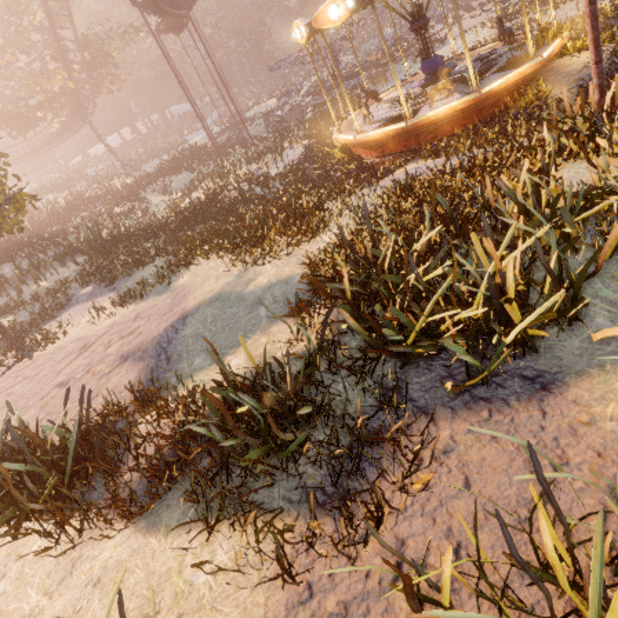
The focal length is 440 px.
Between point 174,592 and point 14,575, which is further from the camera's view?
point 14,575

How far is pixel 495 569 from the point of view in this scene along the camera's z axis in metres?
2.87

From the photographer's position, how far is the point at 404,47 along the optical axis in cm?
3360

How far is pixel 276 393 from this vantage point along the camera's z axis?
5.27 m

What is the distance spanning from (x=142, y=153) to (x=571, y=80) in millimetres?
55946

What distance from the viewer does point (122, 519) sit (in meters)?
4.81

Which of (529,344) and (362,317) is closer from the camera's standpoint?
(529,344)

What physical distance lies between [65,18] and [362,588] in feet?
147

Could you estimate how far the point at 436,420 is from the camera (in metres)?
4.26

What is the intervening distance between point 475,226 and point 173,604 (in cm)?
581

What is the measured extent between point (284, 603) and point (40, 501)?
3.72m

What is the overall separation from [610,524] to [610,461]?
49 centimetres

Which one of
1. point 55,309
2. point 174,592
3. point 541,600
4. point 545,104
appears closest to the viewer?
point 541,600

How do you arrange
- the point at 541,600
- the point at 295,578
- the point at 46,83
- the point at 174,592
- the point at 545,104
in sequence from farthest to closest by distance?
the point at 46,83
the point at 545,104
the point at 174,592
the point at 295,578
the point at 541,600

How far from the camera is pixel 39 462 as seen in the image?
5.65 meters

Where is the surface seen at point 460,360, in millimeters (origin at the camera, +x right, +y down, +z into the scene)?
(1604, 548, 4745)

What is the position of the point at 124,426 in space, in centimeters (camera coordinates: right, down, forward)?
(-260, 166, 617)

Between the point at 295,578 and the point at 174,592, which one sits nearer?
the point at 295,578

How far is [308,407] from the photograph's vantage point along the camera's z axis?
15.2ft

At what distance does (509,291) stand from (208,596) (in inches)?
156

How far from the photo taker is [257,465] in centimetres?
445

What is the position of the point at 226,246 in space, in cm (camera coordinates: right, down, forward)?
(-219, -168, 1168)

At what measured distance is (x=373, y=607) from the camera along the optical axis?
319 centimetres
